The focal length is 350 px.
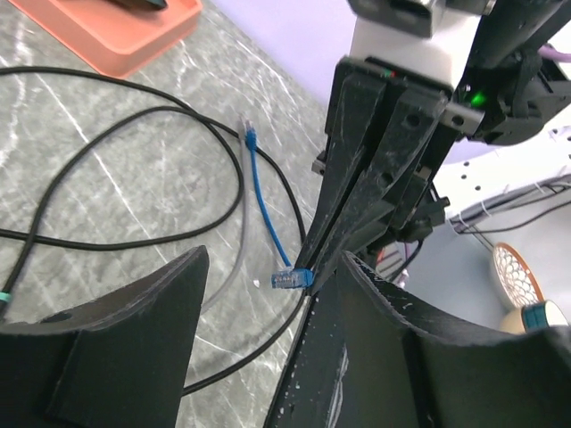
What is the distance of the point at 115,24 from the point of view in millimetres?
448

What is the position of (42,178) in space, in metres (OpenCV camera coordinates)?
(-0.227, -0.035, 0.324)

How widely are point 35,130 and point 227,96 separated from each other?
0.270m

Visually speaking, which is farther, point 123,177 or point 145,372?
point 123,177

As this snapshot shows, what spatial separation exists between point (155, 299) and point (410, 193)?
168mm

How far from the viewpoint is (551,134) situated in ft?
1.352

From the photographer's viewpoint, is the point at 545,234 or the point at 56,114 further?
the point at 545,234

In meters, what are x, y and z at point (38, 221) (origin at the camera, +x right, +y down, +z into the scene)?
(-0.213, 0.005, 0.300)

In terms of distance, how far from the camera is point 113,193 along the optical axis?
35.9 cm

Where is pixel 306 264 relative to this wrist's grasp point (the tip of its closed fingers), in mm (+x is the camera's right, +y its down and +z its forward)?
(19, 10, 51)

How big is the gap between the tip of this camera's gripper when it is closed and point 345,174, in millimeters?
71

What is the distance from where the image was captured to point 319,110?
2.240 ft

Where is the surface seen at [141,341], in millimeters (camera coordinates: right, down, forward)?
(-35, 31, 84)

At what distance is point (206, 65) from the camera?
541 mm

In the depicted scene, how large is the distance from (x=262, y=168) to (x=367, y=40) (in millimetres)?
340

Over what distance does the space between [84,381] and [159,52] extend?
0.518 metres

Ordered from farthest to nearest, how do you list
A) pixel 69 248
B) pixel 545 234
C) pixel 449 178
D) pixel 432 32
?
pixel 545 234
pixel 449 178
pixel 69 248
pixel 432 32

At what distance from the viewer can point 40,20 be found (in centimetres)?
39.4

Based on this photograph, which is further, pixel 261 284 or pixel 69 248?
pixel 261 284

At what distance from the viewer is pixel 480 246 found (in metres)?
0.816

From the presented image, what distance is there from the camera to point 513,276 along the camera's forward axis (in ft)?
2.655

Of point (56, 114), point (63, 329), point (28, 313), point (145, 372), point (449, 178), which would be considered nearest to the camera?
point (63, 329)

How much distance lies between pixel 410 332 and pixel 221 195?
39.1cm

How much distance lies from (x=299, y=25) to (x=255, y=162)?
33.4cm

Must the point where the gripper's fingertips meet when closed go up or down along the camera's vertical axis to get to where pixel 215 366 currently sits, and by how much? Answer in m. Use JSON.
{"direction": "down", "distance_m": 0.130}

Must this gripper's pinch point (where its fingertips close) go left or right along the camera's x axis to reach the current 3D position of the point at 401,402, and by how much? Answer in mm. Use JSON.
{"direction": "right", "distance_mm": 29}

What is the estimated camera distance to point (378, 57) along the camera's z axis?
0.179 metres
